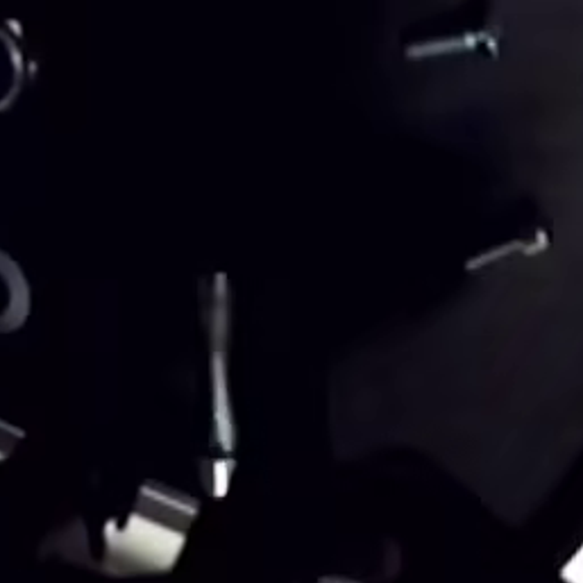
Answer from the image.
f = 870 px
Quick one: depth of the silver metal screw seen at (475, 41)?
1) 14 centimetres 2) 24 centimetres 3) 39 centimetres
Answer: 1)
